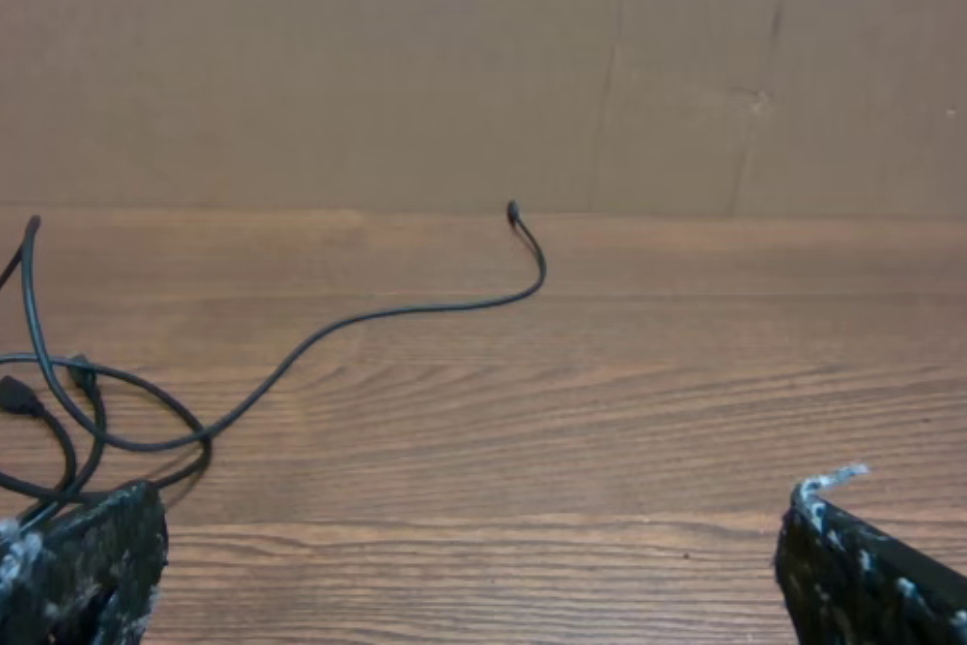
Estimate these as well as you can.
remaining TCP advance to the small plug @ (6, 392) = 8.8 inches
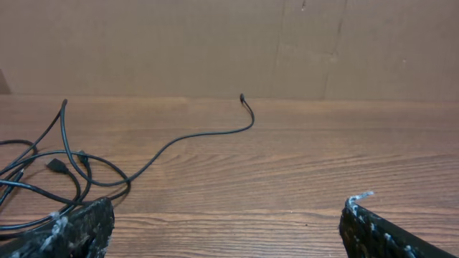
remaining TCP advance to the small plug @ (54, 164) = 8.8 inches
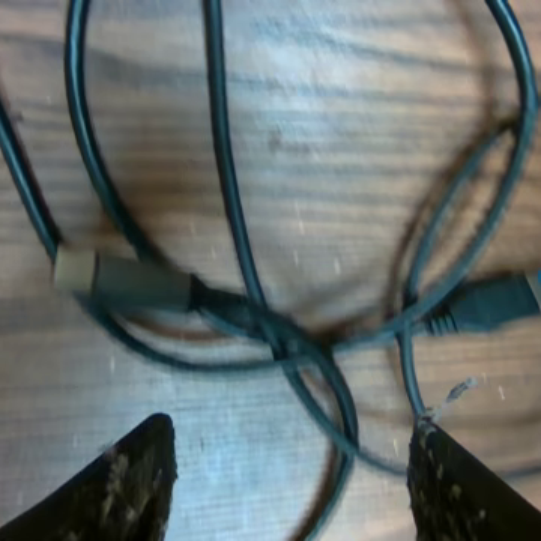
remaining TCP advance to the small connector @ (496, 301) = 2.5 inches
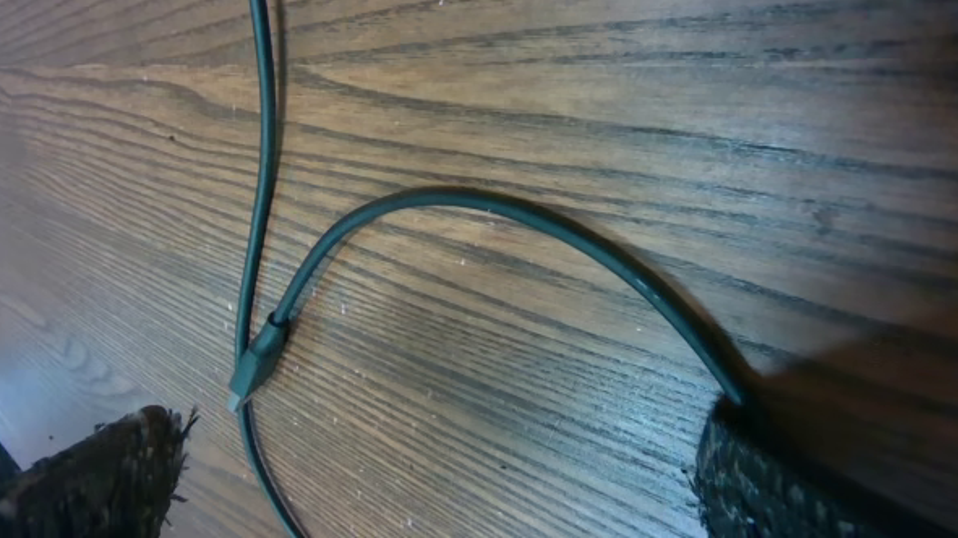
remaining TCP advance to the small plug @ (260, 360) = 2.9 inches
